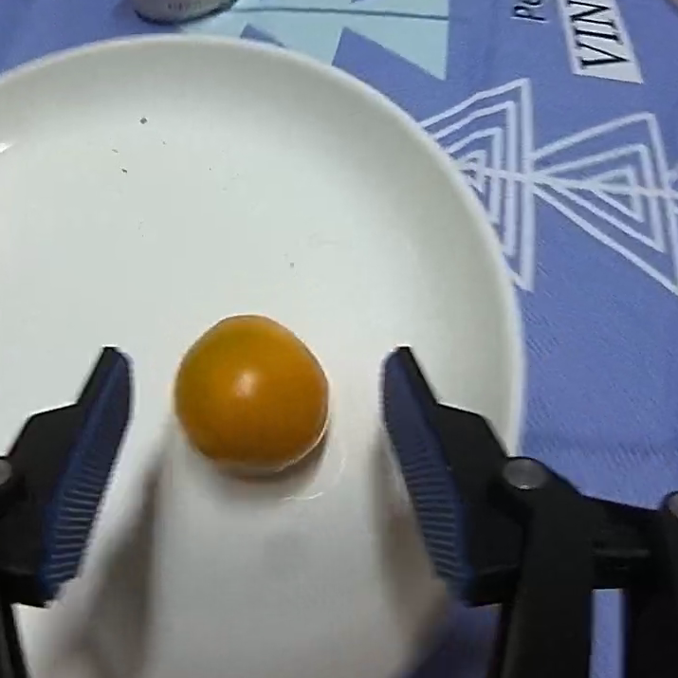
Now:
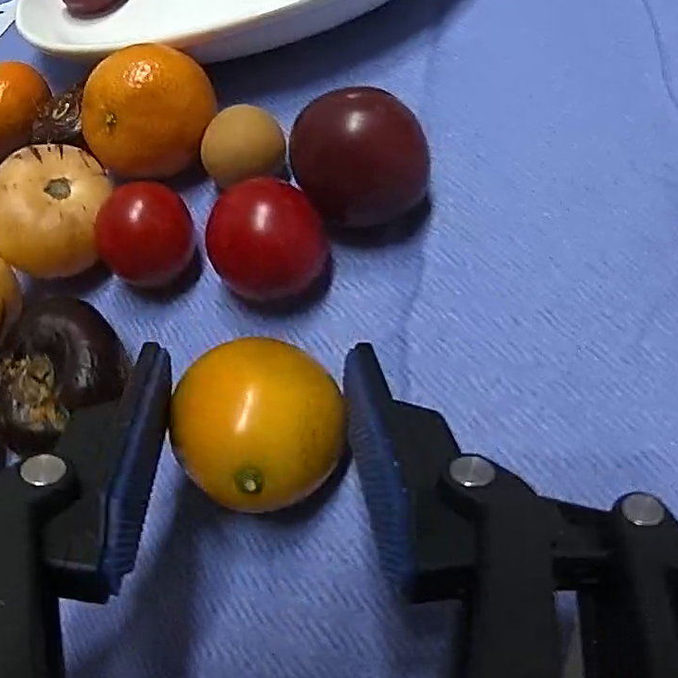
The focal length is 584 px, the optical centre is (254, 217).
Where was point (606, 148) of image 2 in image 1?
out of view
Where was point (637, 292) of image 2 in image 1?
out of view
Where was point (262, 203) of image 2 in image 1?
out of view
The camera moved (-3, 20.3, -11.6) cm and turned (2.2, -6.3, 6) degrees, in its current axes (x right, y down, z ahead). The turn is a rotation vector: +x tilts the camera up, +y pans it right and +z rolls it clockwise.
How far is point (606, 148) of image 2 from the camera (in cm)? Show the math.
Same point in image 1: out of view, so can't triangulate
Depth ≈ 15.5 cm
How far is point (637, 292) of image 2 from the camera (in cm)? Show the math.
Same point in image 1: out of view, so can't triangulate
Depth ≈ 12.4 cm
